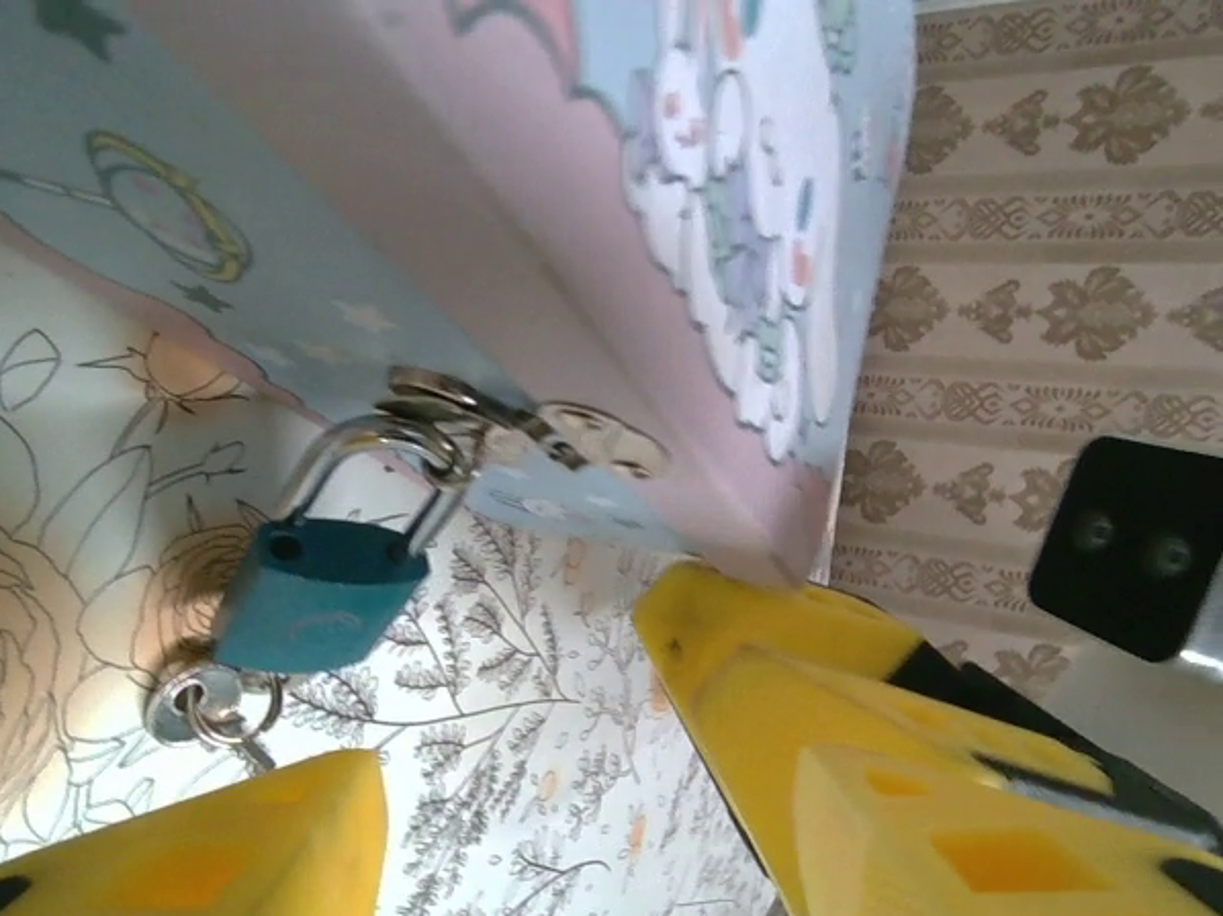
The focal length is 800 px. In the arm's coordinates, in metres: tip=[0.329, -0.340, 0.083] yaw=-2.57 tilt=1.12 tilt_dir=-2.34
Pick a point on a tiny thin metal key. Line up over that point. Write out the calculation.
Tiny thin metal key: at (242, 726)
Where the gripper would land: (248, 684)
Error right in the picture: about 0.006 m
Error up in the picture: about -0.013 m
Picture right, in the arm's axes = (cos(yaw), sin(yaw)) = (cos(-2.57), sin(-2.57)) = (-0.841, -0.541)
Picture up, in the arm's axes = (-sin(yaw), cos(yaw)) = (0.541, -0.841)
Move = error right * picture right + error up * picture up = 0.006 * (-0.841, -0.541) + (-0.013) * (0.541, -0.841) = (-0.012, 0.008) m
Goal = tip + move = (0.329, -0.340) + (-0.012, 0.008) = (0.317, -0.332) m
Length of the move = sqrt((-0.012)^2 + 0.008^2) = 0.014 m
Lined up before the move (within 0.02 m)? 0.014 < 0.02, so yes
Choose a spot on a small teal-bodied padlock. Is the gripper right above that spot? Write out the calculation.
Small teal-bodied padlock: at (320, 593)
Where the gripper would land: (248, 684)
Error right in the picture: about 0.001 m
Error up in the picture: about 0.016 m
Picture right, in the arm's axes = (cos(yaw), sin(yaw)) = (cos(-2.57), sin(-2.57)) = (-0.841, -0.541)
Picture up, in the arm's axes = (-sin(yaw), cos(yaw)) = (0.541, -0.841)
Move = error right * picture right + error up * picture up = 0.001 * (-0.841, -0.541) + 0.016 * (0.541, -0.841) = (0.008, -0.014) m
Goal = tip + move = (0.329, -0.340) + (0.008, -0.014) = (0.337, -0.354) m
Length of the move = sqrt(0.008^2 + (-0.014)^2) = 0.016 m
Lined up (within 0.02 m)? 0.016 < 0.02, so yes
